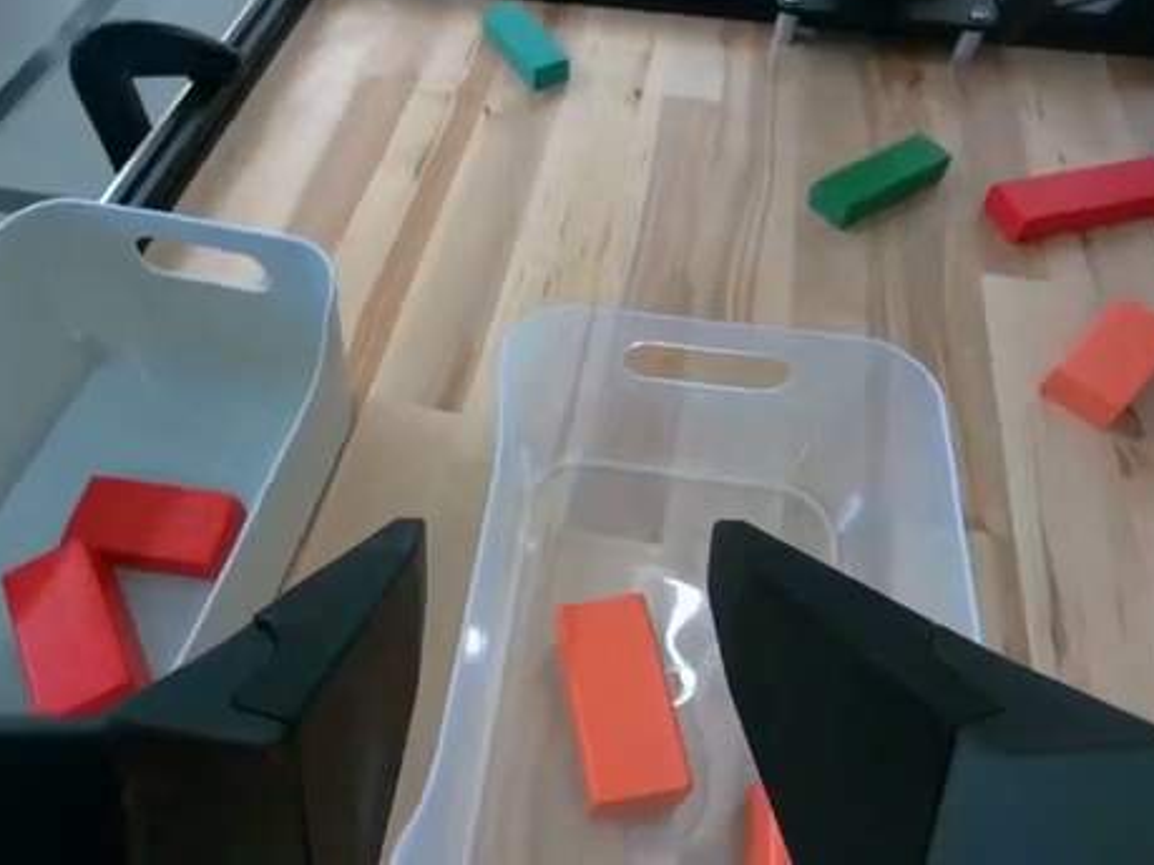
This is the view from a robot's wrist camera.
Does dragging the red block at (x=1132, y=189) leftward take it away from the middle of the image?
no
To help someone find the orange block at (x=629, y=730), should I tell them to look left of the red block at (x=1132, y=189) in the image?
yes
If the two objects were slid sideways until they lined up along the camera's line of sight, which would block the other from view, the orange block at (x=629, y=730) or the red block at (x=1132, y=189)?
the orange block
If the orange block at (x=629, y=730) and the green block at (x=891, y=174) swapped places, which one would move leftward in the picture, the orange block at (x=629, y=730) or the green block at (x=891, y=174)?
the green block
